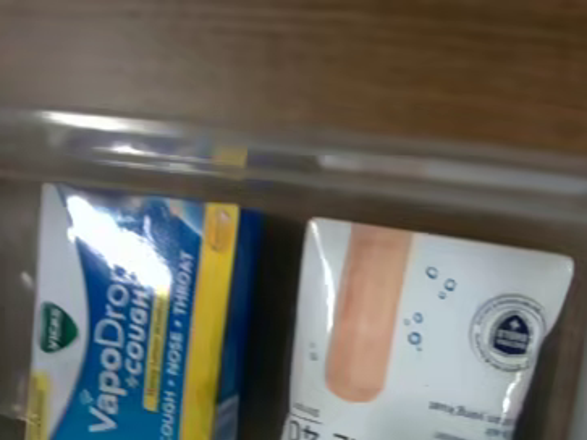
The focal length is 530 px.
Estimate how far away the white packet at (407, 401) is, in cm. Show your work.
Real size ≈ 7.1 cm
Edges: (292, 383), (516, 418)
Size in pixels = √((516 - 292)² + (418 - 383)²) = 227 px
Distance from the camera = focal length · real size / size in pixels = 530 · 7.1 / 227 = 16.6 cm
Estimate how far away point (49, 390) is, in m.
0.20
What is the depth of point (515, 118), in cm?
19.4
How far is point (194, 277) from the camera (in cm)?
18.7
